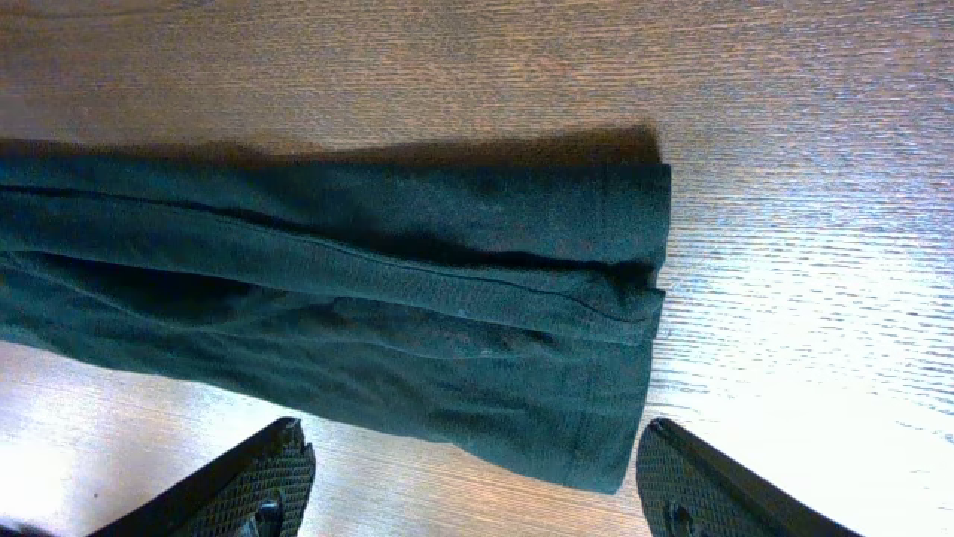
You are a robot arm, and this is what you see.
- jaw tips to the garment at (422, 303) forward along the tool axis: 92 millimeters.
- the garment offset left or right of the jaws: Left 20 millimeters.
